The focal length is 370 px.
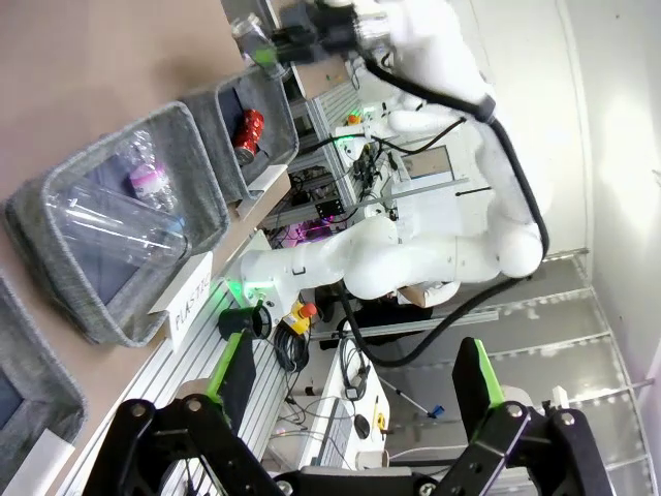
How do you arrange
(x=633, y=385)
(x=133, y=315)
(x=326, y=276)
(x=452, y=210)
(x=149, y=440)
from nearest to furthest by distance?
(x=149, y=440)
(x=133, y=315)
(x=326, y=276)
(x=452, y=210)
(x=633, y=385)

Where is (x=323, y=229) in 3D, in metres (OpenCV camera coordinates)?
(-0.041, -0.151, 2.393)

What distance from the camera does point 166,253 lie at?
54.6cm

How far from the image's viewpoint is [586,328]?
3157 mm

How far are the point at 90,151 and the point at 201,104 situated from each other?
0.271 metres

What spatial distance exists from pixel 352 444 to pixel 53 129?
1.151 metres

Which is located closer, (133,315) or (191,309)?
(133,315)

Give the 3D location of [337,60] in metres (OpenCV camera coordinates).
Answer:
(0.046, -1.266, 2.240)

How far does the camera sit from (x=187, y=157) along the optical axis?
0.530 m

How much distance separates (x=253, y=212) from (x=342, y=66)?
1.946 meters

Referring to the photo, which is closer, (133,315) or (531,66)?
(133,315)

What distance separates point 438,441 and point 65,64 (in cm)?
316.9

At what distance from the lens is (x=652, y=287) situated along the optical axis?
91.17 inches

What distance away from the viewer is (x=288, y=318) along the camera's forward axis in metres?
1.040

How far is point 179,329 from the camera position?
1.602ft

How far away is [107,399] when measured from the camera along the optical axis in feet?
1.335

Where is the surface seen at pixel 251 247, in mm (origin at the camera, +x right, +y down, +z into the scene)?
(-214, -16, 1007)

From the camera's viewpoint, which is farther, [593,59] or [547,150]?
[547,150]

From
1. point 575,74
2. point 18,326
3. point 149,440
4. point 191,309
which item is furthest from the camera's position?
point 575,74

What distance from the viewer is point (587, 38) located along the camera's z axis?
8.160ft

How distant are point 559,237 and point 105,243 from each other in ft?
14.291

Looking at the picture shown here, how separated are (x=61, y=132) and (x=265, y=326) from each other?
634 mm

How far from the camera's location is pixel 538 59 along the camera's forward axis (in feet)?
9.256
